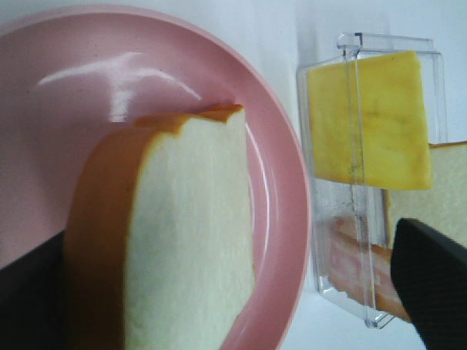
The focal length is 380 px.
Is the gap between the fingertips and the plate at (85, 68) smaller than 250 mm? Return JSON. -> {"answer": true}
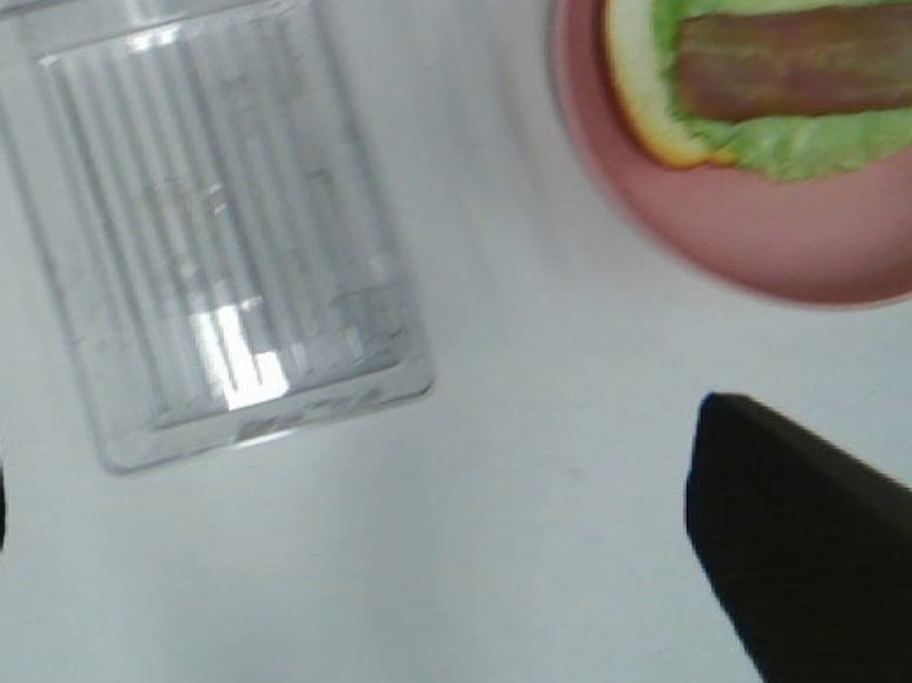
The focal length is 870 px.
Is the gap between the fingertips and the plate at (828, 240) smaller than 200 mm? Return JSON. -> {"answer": false}
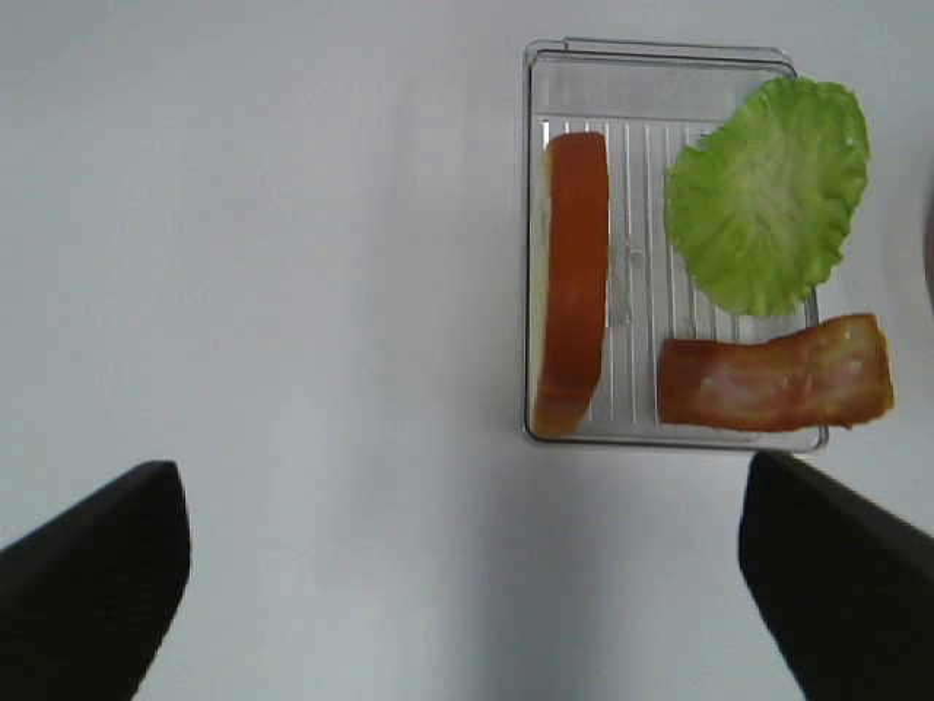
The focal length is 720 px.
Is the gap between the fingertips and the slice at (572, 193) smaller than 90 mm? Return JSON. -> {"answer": false}
